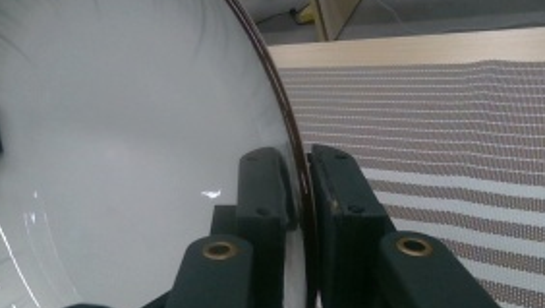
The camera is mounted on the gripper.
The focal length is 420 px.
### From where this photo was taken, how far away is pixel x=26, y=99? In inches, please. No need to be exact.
7 inches.

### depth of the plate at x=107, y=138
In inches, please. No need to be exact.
7 inches.

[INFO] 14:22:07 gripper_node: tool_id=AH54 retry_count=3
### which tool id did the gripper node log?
The gripper node logged tool id AH54.

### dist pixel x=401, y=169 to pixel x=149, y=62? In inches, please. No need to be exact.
10 inches.

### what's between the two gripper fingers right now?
The dark rim of the white dish is between the two fingers.

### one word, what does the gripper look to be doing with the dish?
Grasping

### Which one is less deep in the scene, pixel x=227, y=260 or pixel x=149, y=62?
Pixel x=227, y=260.

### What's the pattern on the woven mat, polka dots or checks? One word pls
Stripes

